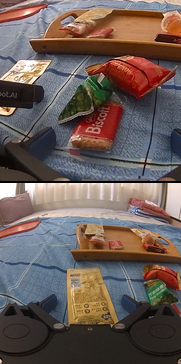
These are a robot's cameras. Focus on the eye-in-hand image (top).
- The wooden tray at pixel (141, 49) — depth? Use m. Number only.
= 0.264
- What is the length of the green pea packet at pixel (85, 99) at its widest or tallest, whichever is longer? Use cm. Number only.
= 6.5
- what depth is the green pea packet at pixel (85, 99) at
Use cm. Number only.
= 15.8
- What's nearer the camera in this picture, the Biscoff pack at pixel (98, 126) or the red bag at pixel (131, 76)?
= Biscoff pack
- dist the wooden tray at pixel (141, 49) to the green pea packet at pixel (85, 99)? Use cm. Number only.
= 14.2
